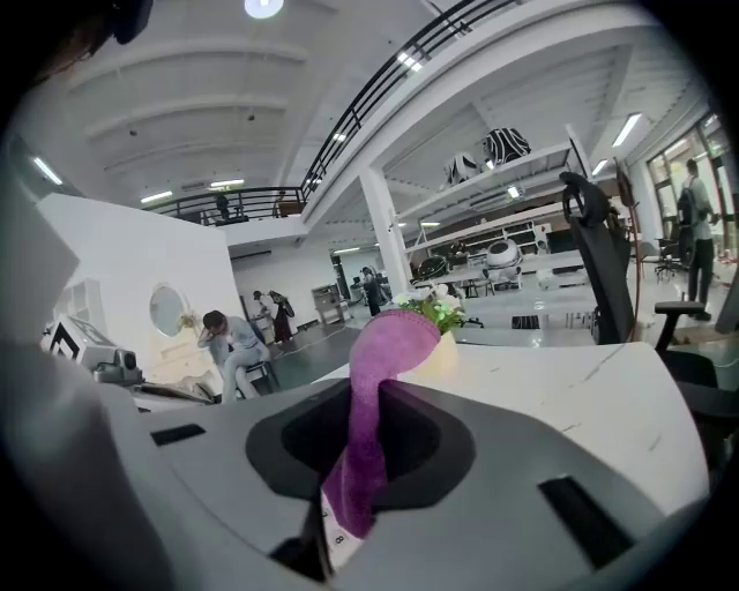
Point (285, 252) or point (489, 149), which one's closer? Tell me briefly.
Point (489, 149), it seems.
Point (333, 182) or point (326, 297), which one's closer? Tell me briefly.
Point (333, 182), it seems.
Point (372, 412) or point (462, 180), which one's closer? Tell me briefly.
Point (372, 412), it seems.
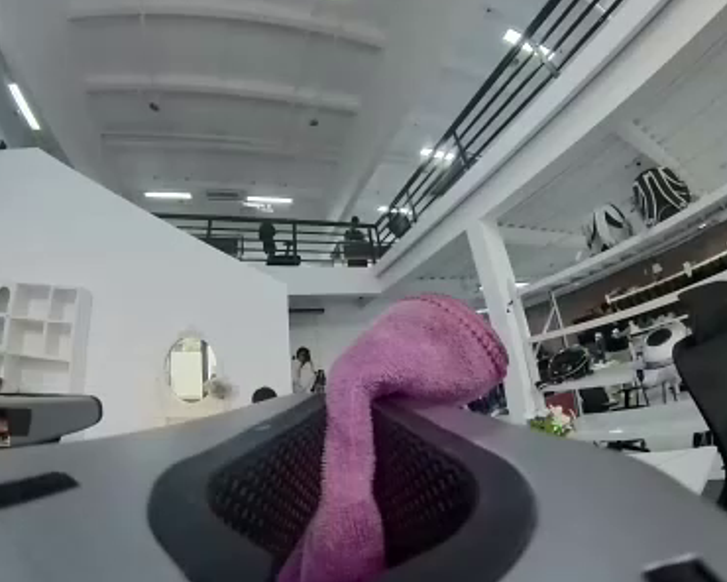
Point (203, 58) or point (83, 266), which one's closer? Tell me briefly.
Point (83, 266), it seems.
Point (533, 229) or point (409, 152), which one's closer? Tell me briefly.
Point (533, 229), it seems.
